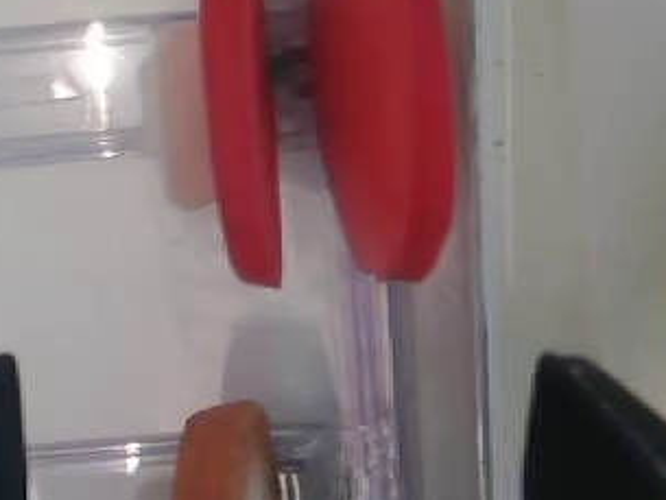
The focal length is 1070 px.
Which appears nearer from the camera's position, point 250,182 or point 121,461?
point 250,182

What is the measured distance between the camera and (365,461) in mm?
299

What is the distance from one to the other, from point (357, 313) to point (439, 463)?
49 millimetres

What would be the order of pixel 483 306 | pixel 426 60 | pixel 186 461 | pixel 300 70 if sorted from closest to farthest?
pixel 426 60 < pixel 186 461 < pixel 300 70 < pixel 483 306

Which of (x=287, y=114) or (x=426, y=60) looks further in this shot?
(x=287, y=114)

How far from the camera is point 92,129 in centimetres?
26.5

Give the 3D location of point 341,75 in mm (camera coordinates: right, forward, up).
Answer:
(2, 208, 34)

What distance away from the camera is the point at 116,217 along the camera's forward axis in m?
0.273

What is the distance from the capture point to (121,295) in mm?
281

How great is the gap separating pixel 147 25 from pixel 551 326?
130 mm

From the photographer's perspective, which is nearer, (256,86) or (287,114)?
(256,86)

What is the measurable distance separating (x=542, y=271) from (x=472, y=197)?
2.8 cm

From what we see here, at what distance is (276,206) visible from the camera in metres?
0.203

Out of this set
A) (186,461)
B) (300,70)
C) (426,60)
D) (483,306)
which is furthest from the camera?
(483,306)

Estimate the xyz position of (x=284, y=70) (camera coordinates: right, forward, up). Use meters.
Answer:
(-0.012, 0.258, 0.044)

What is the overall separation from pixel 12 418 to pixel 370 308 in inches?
6.90

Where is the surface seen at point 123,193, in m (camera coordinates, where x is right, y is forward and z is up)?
(-0.054, 0.271, 0.014)

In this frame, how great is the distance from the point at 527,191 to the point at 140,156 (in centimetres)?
9.8

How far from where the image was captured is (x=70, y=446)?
29.5 cm

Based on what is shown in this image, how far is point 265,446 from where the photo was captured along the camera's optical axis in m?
0.265

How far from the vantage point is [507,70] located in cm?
26.3

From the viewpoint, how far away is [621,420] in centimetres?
10.4

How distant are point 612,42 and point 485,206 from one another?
0.050 metres
